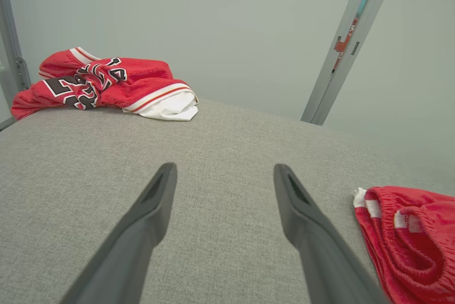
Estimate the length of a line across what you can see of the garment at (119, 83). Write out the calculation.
Actual size ≈ 22.6 cm
Endpoints: (36, 83), (186, 84)
Apparent size = √((186 − 36)² + (84 − 83)²) = 150 px
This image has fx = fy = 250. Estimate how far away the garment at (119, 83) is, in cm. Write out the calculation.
Depth = focal length × actual size ÷ apparent size = 250 × 22.6 ÷ 150 = 37.7 cm
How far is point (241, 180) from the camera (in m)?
0.289
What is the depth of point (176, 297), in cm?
18.5
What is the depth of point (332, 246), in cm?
6.9
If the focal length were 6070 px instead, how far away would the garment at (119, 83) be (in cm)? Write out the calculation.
Depth = focal length × actual size ÷ apparent size = 6070 × 22.6 ÷ 150 = 914.5 cm
